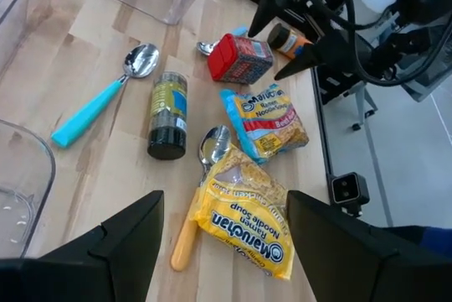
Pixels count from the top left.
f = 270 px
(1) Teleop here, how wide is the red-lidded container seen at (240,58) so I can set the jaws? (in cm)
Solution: 9.7 cm
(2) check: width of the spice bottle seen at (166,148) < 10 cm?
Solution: yep
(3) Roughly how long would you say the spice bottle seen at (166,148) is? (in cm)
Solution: 11.0 cm
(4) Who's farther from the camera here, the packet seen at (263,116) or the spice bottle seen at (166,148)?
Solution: the packet
